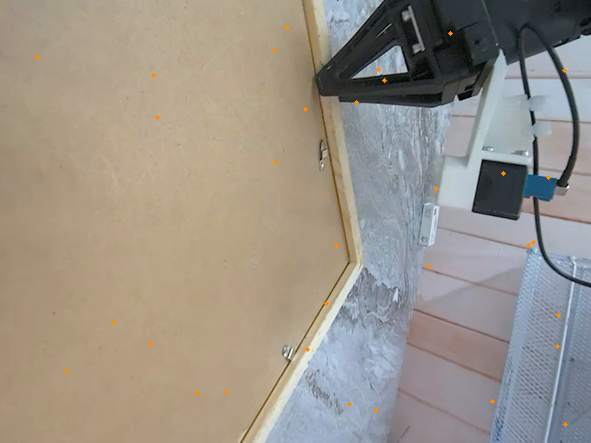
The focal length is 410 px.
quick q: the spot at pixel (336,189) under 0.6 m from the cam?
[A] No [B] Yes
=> B
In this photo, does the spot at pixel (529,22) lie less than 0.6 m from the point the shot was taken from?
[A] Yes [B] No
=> A
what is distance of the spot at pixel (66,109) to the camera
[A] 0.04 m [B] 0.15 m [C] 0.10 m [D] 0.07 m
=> B
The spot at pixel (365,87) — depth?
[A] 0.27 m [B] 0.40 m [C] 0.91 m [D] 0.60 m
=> A
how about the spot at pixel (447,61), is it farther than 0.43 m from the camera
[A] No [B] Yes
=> A
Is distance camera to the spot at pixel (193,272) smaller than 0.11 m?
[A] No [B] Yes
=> A
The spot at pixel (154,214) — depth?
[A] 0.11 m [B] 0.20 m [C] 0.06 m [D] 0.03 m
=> B
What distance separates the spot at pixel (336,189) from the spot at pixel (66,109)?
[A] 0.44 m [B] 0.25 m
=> B
